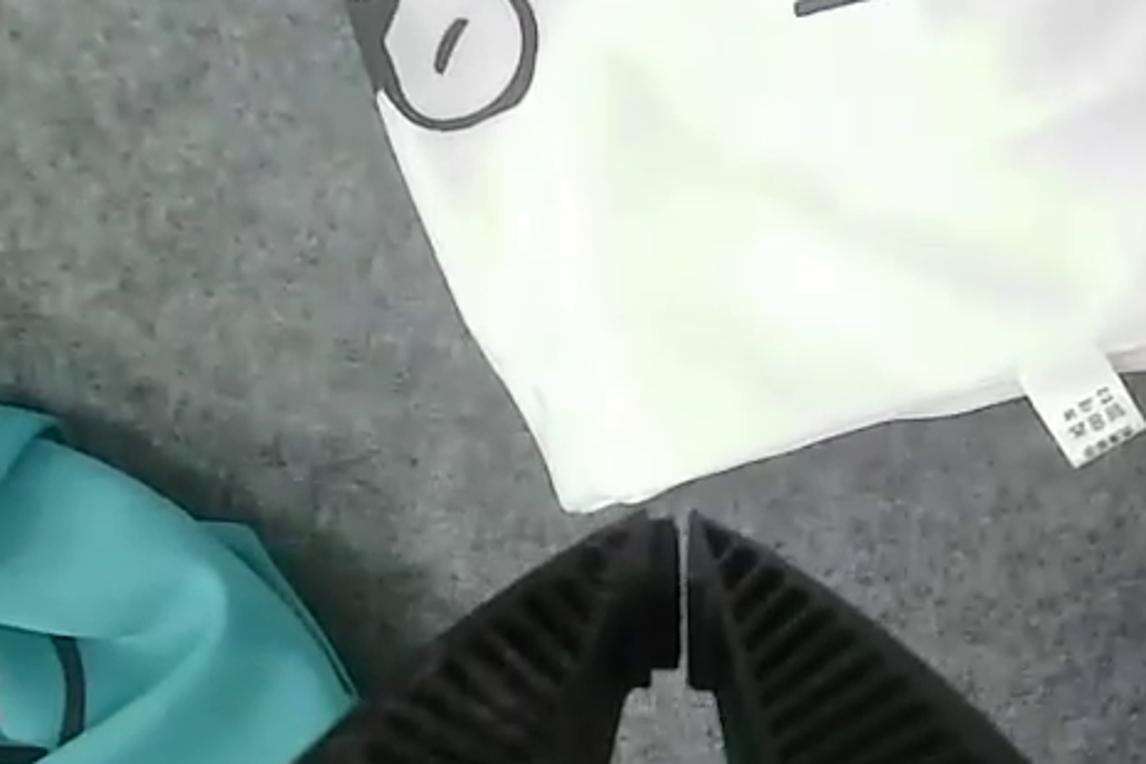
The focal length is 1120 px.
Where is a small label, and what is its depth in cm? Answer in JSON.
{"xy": [1093, 412], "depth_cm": 18.2}
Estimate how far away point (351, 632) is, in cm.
23.8
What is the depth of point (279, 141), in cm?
20.9
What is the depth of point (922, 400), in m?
0.190
